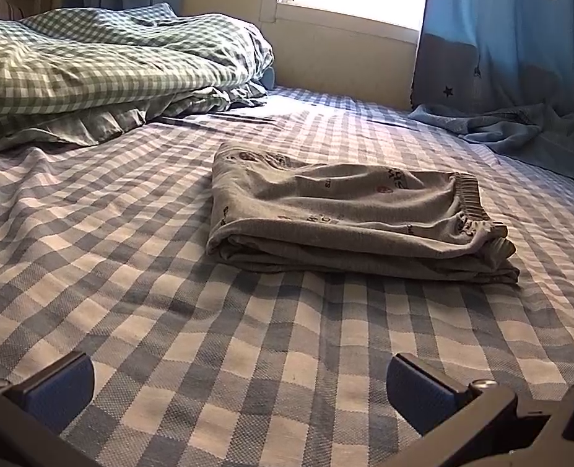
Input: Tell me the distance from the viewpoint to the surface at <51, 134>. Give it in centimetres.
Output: 50
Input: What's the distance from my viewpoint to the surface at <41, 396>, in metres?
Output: 0.09
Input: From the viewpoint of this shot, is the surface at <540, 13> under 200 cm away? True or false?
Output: true
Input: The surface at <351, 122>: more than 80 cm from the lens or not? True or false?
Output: true
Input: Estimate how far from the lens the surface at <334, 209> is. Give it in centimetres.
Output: 40
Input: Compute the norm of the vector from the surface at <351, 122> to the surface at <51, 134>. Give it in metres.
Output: 0.71
